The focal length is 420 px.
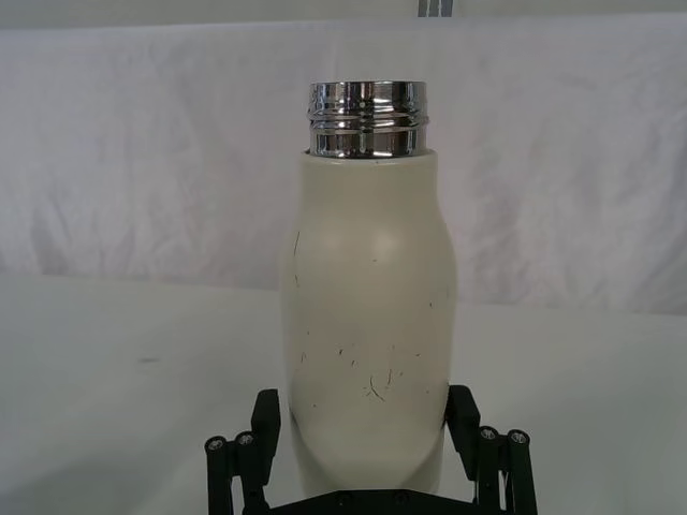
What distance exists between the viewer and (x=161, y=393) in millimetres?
338

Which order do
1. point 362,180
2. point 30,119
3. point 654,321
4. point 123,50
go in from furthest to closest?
point 30,119
point 123,50
point 654,321
point 362,180

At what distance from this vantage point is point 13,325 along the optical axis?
1.468 ft

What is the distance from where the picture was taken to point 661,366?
0.367m

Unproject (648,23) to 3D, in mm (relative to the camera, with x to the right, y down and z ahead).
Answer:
(294, -237, 412)

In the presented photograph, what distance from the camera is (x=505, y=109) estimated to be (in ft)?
1.495

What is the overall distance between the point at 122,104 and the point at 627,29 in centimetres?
56.6

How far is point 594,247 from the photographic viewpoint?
48.8cm

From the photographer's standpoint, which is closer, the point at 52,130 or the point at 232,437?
the point at 232,437

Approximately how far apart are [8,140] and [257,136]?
1.147ft

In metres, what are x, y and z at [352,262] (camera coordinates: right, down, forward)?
(0.001, -0.001, 0.139)

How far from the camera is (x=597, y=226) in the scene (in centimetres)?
48.0

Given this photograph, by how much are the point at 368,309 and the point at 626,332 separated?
400mm

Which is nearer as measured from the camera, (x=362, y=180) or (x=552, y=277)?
(x=362, y=180)

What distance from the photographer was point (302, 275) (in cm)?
14.4

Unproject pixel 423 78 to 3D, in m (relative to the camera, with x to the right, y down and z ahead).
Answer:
(0.081, -0.202, 0.457)

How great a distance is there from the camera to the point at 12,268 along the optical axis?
632 millimetres

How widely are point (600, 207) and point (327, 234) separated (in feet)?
1.481

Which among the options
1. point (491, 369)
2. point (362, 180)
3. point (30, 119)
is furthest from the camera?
point (30, 119)

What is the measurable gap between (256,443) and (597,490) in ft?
0.716

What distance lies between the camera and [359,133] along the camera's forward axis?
4.72 inches

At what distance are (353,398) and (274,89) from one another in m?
0.425
